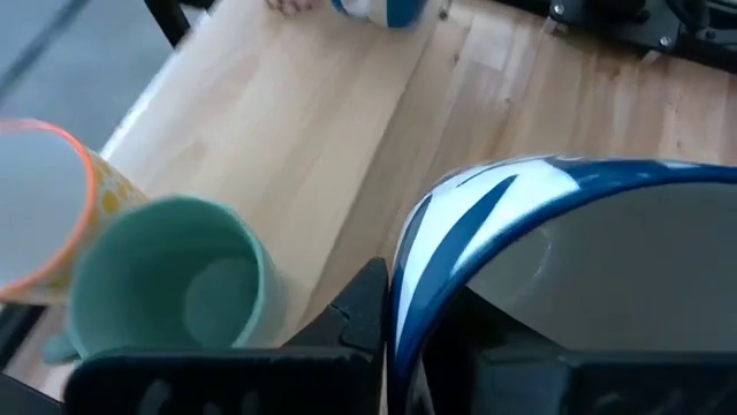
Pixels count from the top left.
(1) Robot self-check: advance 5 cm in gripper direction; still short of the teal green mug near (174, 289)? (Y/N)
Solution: Y
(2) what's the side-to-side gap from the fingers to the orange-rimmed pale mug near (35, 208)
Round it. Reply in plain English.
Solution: About 16 cm to the left.
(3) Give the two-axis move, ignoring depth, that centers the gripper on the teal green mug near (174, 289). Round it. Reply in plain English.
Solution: Adjust 14 cm to the left and 8 cm down.
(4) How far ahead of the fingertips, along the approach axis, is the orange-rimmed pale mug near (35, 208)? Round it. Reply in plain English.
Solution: 6 cm ahead.
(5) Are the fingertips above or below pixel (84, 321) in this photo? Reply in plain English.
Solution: The fingertips appear above pixel (84, 321) in the photo.
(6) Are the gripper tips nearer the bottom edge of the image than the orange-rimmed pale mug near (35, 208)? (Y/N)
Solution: Y.
